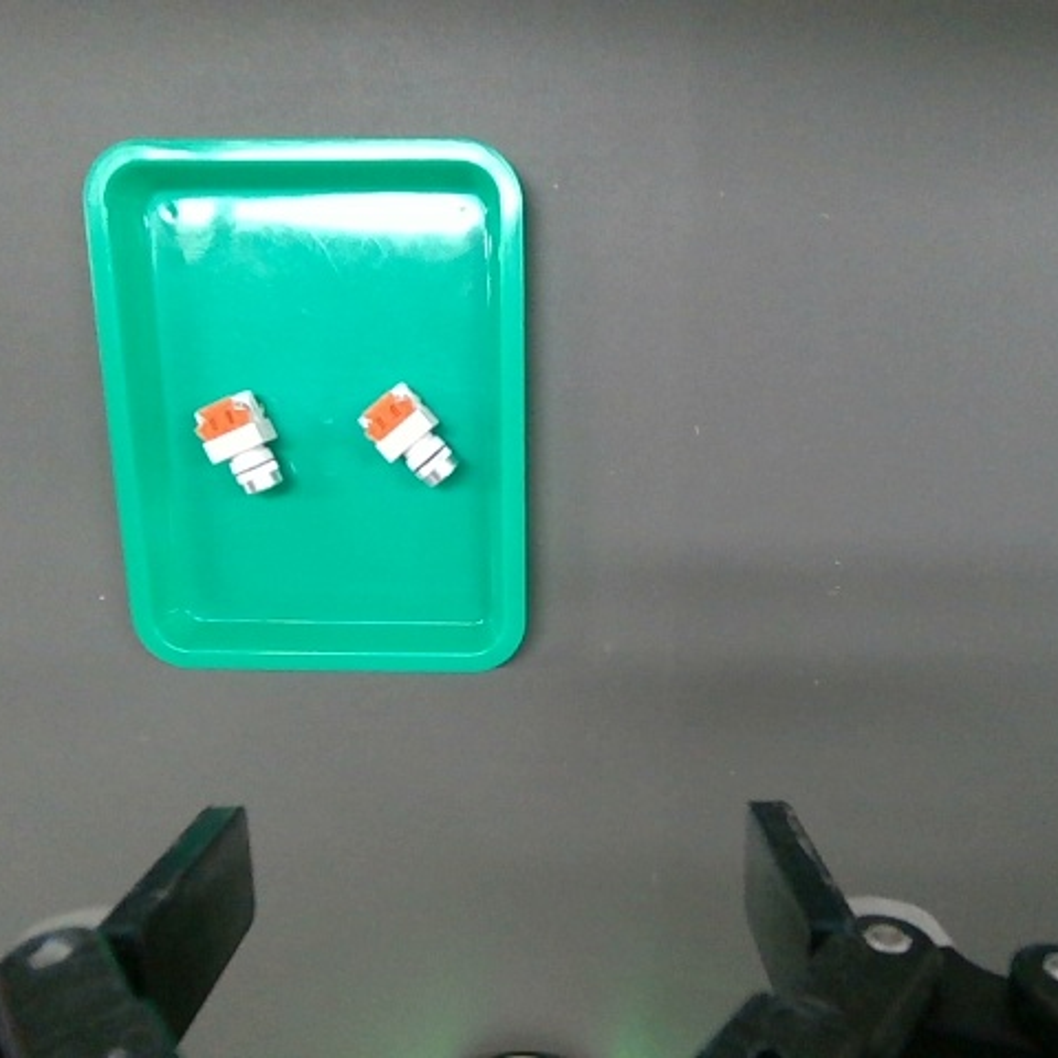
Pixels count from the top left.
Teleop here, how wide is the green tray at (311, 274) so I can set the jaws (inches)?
10.4 inches
